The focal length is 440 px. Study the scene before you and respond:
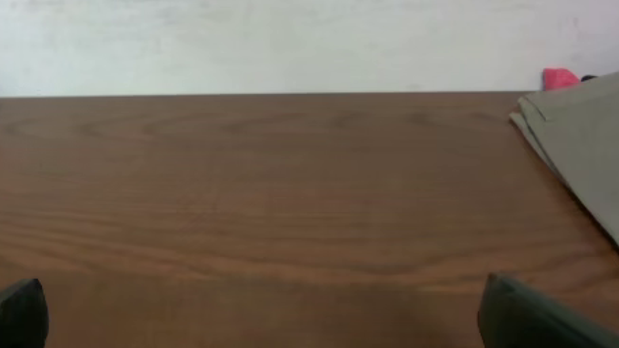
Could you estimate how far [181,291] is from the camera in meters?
0.321

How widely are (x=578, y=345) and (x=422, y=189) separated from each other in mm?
357

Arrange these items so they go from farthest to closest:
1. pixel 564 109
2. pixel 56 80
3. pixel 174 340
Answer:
pixel 56 80, pixel 564 109, pixel 174 340

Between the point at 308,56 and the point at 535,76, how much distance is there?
0.927 ft

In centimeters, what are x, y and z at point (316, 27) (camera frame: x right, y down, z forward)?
(0.9, -18.5, 55.4)

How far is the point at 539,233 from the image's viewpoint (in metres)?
0.372

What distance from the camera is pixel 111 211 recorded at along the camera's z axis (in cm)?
39.9

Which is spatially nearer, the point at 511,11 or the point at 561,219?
the point at 561,219

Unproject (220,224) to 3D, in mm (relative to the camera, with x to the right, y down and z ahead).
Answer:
(-78, 44, 382)

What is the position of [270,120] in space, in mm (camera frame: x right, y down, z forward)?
(-49, -67, 544)

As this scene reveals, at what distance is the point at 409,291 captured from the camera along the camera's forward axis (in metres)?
0.323

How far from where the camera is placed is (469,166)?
0.452 metres

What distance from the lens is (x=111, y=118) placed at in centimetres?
56.0

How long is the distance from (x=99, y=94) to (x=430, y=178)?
0.484 meters

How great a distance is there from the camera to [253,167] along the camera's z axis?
1.497ft

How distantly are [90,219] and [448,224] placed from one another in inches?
12.42

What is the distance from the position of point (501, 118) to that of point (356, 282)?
30.9cm

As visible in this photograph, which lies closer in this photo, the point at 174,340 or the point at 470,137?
the point at 174,340

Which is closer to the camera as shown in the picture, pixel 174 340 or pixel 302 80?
pixel 174 340

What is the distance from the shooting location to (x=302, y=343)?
287mm

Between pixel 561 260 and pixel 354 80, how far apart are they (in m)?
0.331

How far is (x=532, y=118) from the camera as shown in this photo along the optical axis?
516mm

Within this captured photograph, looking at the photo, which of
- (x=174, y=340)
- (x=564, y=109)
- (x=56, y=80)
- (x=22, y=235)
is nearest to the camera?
(x=174, y=340)
